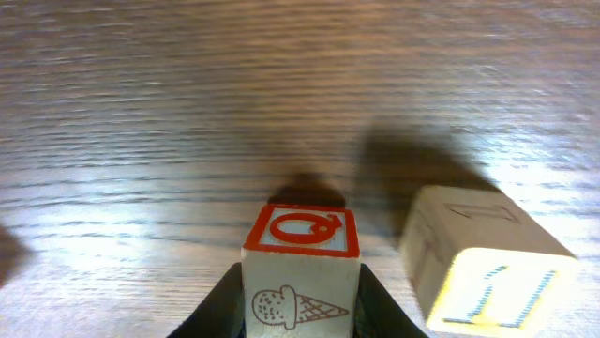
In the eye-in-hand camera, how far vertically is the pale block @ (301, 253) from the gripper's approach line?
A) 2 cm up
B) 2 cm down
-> A
